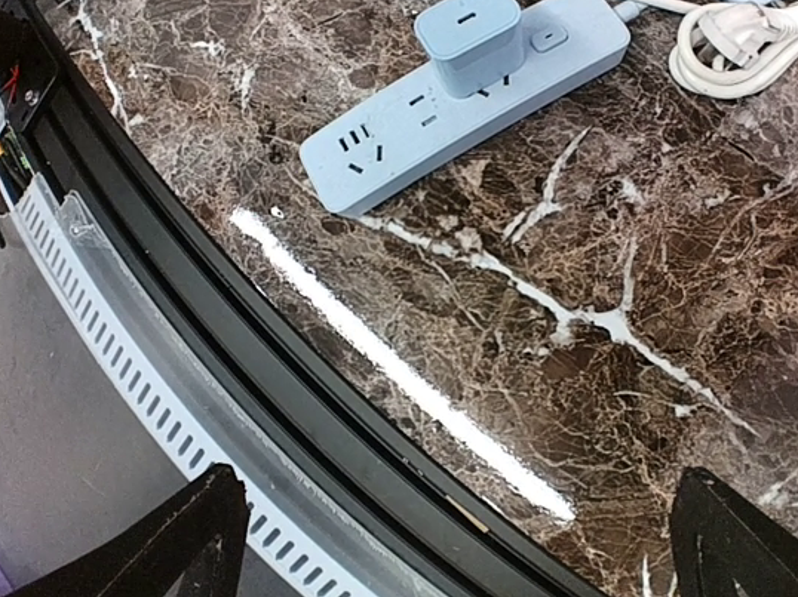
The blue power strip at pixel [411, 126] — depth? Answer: approx. 0.236 m
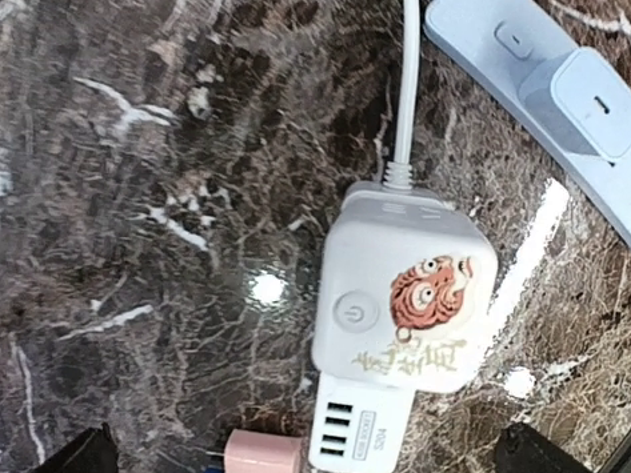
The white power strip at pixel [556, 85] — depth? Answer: approx. 0.140 m
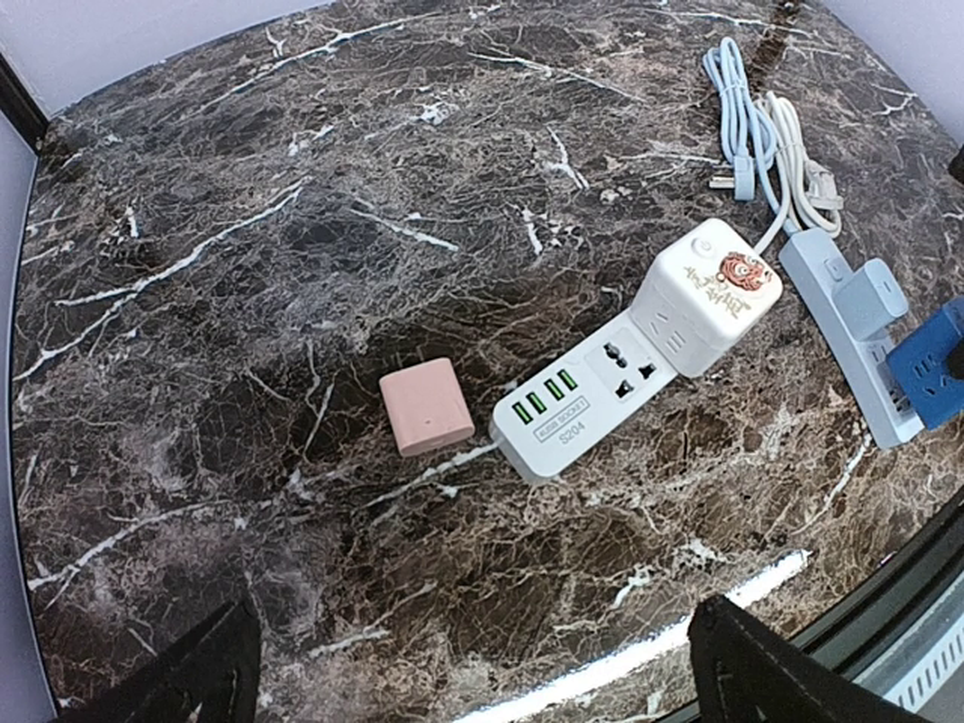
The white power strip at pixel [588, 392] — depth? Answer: approx. 0.273 m
